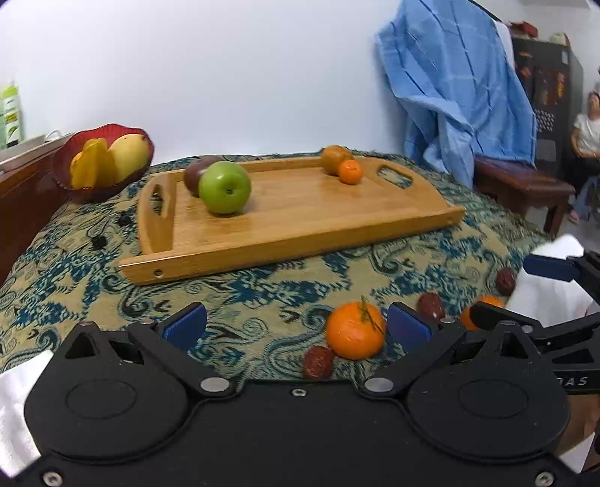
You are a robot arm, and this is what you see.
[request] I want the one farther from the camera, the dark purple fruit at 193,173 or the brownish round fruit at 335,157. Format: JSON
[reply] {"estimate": "brownish round fruit"}
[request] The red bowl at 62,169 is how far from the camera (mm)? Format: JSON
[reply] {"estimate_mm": 368}
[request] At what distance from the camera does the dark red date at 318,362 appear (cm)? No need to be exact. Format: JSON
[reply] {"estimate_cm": 15}
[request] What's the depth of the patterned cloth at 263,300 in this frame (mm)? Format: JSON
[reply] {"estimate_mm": 205}
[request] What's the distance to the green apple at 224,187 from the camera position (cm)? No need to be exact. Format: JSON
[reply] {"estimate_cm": 28}
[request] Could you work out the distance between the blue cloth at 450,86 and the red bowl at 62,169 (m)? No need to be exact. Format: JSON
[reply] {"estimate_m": 0.94}
